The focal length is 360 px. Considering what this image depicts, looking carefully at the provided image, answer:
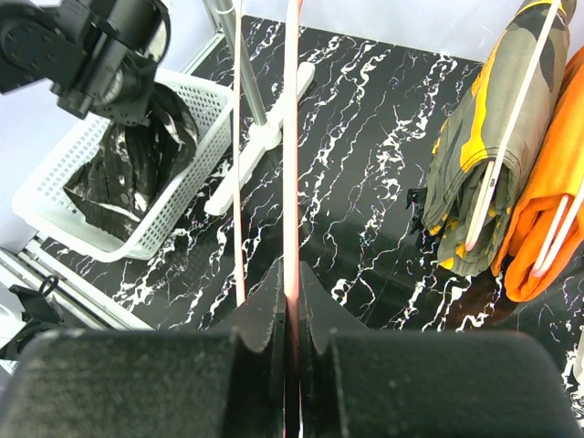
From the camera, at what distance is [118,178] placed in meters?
0.547

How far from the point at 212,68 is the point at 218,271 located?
0.496 metres

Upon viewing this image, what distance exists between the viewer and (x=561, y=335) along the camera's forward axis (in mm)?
439

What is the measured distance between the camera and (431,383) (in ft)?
0.101

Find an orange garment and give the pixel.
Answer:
(547, 210)

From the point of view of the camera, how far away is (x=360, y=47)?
2.460 ft

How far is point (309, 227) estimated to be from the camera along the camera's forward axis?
22.63 inches

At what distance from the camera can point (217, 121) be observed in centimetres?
57.9

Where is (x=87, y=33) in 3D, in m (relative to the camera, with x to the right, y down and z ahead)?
(-0.185, -0.168, 0.313)

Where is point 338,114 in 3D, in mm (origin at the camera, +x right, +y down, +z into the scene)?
(80, -205, 675)

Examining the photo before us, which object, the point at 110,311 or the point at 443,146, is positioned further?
the point at 110,311

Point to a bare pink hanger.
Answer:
(292,137)

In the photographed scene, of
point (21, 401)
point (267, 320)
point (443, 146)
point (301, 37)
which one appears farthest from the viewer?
point (301, 37)

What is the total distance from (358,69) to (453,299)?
19.15 inches

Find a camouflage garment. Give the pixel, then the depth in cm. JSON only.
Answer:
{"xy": [466, 174], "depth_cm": 32.7}

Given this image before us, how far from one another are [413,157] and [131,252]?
46.8 centimetres

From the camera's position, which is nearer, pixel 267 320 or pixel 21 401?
pixel 21 401

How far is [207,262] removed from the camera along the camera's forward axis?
58.1 cm

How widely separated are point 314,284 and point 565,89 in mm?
385

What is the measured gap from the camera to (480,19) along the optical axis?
610mm
